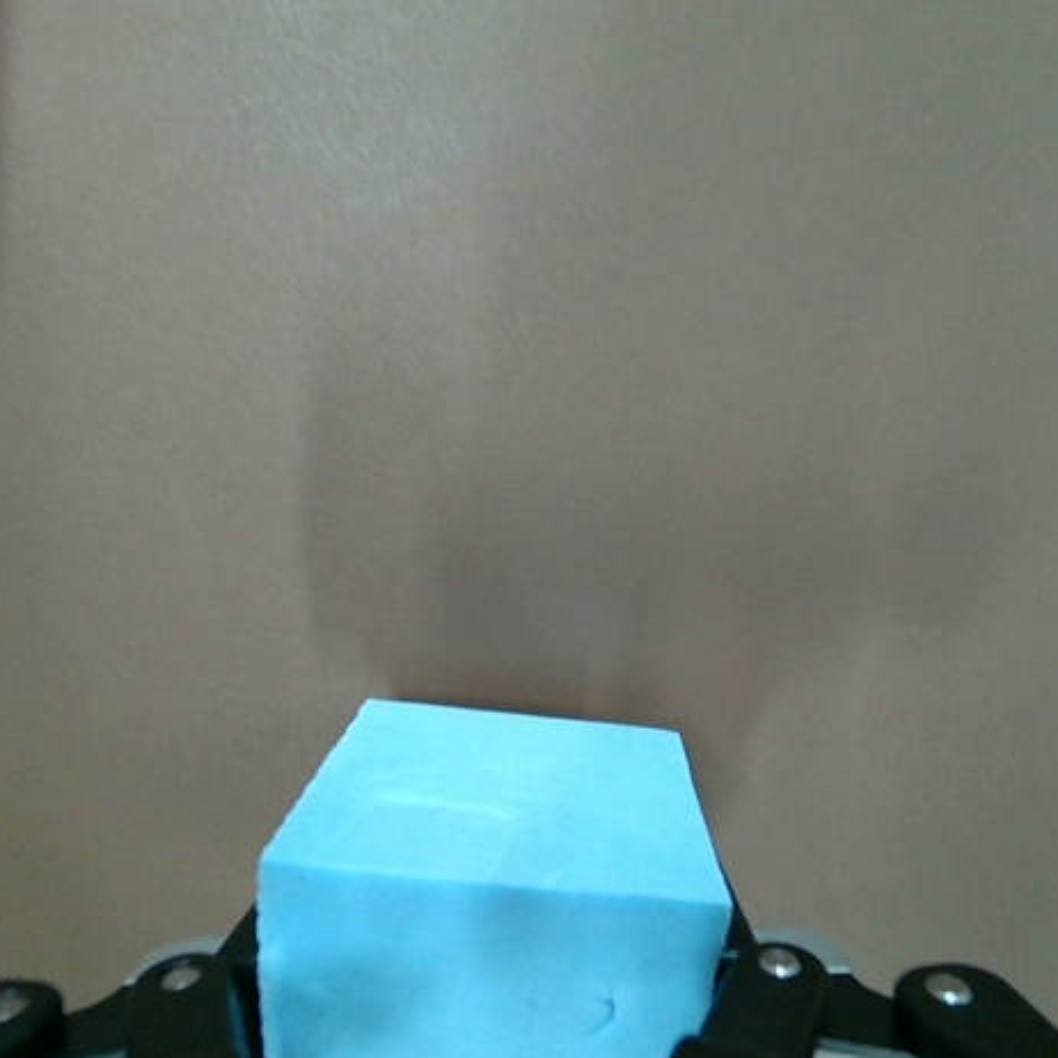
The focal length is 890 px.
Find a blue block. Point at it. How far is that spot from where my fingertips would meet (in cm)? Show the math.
Where the fingertips would meet: at (503, 876), depth ≈ 16.4 cm
Blue block: at (493, 898), depth ≈ 11.0 cm
Ahead = object depth - fingertip depth = 11.0 - 16.4 = -5.4 cm
Right of the fingertips ≈ 0.2 cm
Down from the fingertips ≈ -1.7 cm
Total distance = √(ahead² + right² + down²) = √((-5.4)² + 0.2² + (-1.7)²) = 5.7 cm
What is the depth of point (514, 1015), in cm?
11.2
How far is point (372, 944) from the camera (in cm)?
11.0
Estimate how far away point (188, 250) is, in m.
0.16
